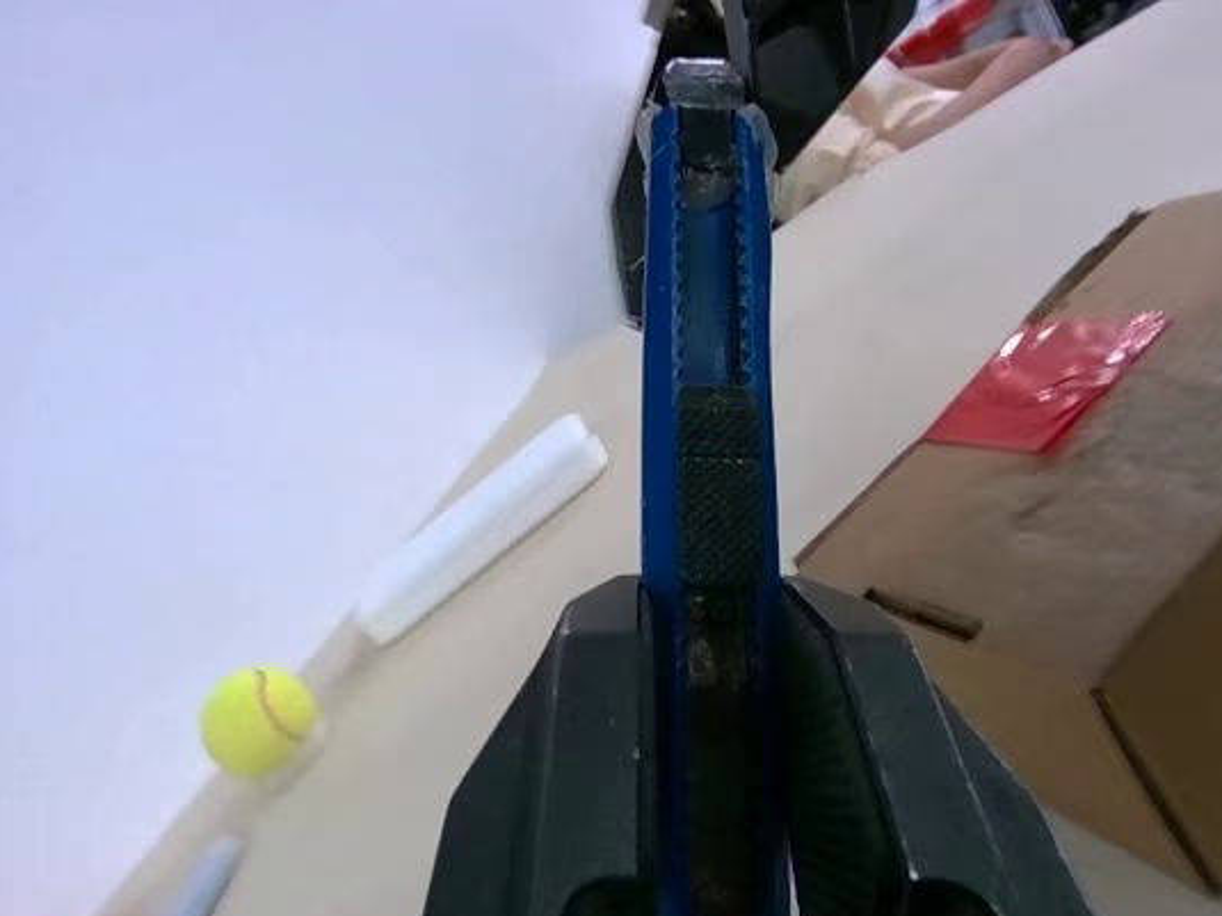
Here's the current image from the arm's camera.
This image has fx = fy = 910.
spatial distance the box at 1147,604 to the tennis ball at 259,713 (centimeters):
48.3
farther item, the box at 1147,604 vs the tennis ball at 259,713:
tennis ball
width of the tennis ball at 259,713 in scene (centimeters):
6.3
